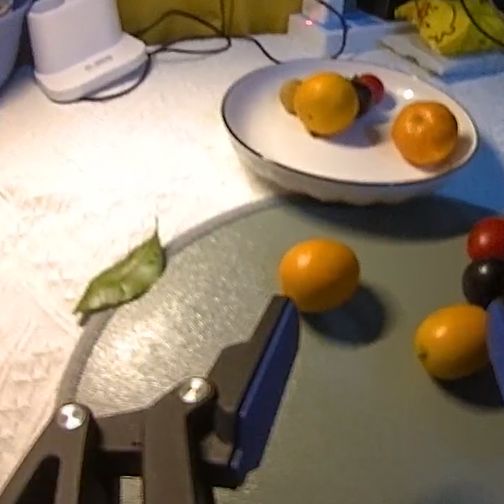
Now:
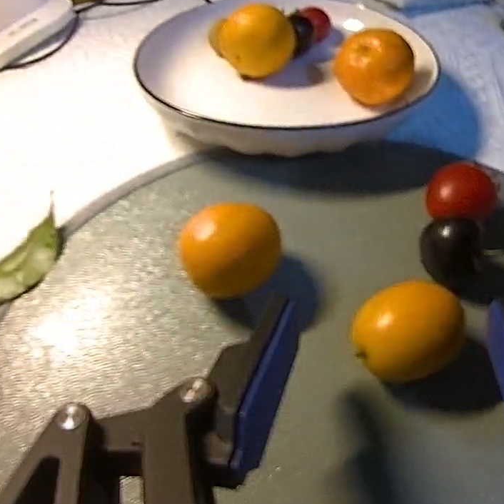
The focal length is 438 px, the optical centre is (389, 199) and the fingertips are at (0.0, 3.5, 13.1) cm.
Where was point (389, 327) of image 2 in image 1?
[443, 335]
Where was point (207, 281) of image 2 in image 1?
[302, 299]
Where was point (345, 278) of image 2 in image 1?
[406, 302]
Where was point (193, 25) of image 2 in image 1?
[267, 82]
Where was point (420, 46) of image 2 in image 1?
[462, 116]
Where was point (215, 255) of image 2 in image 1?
[311, 278]
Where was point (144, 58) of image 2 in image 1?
[229, 109]
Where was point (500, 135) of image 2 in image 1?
out of view
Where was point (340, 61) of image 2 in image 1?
[397, 127]
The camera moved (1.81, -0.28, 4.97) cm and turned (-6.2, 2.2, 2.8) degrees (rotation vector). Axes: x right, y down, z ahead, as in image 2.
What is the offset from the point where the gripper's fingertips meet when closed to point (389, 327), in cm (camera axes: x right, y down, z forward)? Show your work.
Same point in image 1: (443, 335)
Lens distortion: small
Corrected for the turn = (443, 335) rotated by (6.2, -2.2, -2.8) degrees = (430, 282)
Shift in y = 282 - 327 = -45 px
Pixels from centre = 282 - 199 = 83 px
Depth = (focal length × move down - pixels from centre × move ahead) / shift = (438 × (-0.28) - 83 × 4.97) / (-45) = (-122.64 - 412.51) / (-45) = -535.15 / (-45) = 11.9 cm
Right of the camera = (x - centre x) × depth / focal length = (389 - 389) × 11.9 / 438 = 0.0 cm
Down from the camera = (y - centre y) × depth / focal length = (327 - 199) × 11.9 / 438 = 3.5 cm
Offset = (right, down, depth) - fingertips = (0.0, 3.5, 11.9) - (0.0, 3.5, 13.1) = (0.0, 0.0, -1.2) cm
Would closing now pinch that exact spot? yes
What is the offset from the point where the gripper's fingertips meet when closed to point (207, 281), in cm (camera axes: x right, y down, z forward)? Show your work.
Same point in image 1: (302, 299)
Lens distortion: too large to triangulate
Estimated depth ≈ 13.4 cm
Right of the camera ≈ -6.0 cm
Down from the camera ≈ 2.7 cm
Offset = (right, down, depth) - fingertips = (-6.0, 2.7, 13.4) - (0.0, 3.5, 13.1) = (-6.0, -0.8, 0.3) cm
Would closing now pinch that exact spot? no
